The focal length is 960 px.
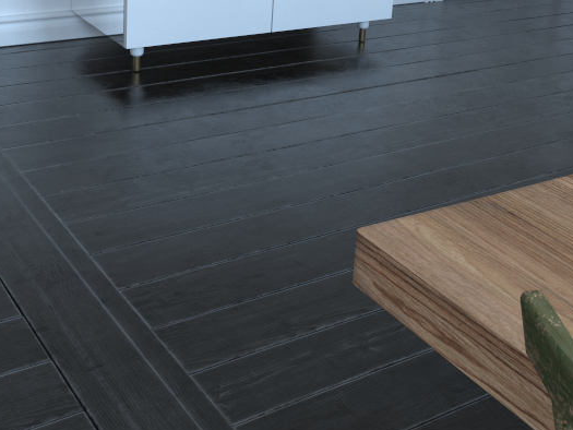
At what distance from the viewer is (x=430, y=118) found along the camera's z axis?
3314 mm

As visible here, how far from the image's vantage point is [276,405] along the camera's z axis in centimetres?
192

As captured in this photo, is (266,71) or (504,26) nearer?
(266,71)

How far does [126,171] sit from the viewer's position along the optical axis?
280 centimetres

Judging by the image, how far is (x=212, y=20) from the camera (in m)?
3.56

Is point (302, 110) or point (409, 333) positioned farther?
point (302, 110)

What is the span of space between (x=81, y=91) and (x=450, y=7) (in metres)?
2.15

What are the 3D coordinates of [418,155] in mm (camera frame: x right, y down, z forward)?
(412, -182, 3013)

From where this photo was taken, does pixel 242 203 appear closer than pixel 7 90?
Yes

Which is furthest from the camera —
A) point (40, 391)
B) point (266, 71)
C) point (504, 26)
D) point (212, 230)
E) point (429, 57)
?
point (504, 26)

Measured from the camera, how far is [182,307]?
220cm

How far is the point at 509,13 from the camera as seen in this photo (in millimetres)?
4689

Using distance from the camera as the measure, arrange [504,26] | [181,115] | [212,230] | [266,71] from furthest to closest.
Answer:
1. [504,26]
2. [266,71]
3. [181,115]
4. [212,230]

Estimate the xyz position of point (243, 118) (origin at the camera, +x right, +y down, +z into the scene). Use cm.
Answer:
(-14, -32, 322)

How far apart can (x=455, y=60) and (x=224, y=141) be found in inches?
52.3

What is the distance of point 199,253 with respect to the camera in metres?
2.41

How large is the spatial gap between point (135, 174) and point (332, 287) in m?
0.78

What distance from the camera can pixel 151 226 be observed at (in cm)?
252

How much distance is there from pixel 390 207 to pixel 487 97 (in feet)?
3.47

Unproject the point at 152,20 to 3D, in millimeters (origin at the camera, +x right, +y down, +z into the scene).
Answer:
(-485, -692, 3424)

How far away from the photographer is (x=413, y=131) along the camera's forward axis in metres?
3.19

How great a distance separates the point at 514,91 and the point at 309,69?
80cm

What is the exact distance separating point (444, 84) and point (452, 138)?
1.79 ft
